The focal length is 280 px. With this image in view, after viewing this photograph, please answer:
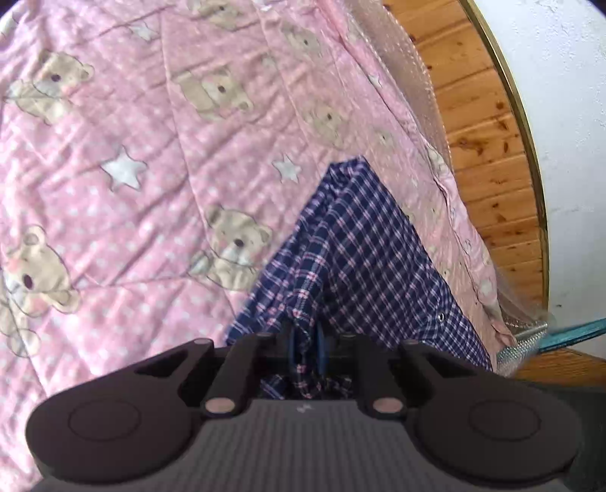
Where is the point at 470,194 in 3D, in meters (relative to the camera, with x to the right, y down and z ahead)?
(0.360, -0.138, 0.523)

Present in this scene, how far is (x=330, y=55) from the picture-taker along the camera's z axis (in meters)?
0.304

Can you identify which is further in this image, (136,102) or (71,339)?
(136,102)

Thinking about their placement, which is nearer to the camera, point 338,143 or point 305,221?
point 305,221

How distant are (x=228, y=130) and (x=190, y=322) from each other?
0.435 feet

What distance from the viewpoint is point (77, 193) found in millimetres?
105

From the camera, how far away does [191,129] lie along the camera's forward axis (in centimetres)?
15.9

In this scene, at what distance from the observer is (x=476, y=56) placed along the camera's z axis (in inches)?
11.49

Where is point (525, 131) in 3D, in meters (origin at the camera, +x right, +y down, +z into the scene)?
(0.400, -0.229, 0.353)

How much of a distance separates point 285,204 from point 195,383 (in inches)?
6.16

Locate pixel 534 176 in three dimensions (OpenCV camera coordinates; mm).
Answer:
(470, -167, 414)

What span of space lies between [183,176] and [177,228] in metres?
0.034

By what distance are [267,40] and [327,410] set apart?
0.316 m

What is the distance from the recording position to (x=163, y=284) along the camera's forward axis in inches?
5.31

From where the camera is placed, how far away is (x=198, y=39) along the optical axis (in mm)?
168

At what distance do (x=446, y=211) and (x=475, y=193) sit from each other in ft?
0.299

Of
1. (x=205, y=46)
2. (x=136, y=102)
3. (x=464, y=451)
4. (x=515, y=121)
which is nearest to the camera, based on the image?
(x=464, y=451)

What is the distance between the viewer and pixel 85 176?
10.9 cm

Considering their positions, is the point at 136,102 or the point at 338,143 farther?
the point at 338,143

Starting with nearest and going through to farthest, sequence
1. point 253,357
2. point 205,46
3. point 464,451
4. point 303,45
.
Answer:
point 464,451 < point 253,357 < point 205,46 < point 303,45

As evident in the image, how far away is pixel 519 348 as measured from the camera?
80.4 centimetres

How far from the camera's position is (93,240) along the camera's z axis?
0.110 meters

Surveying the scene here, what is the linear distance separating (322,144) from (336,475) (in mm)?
263
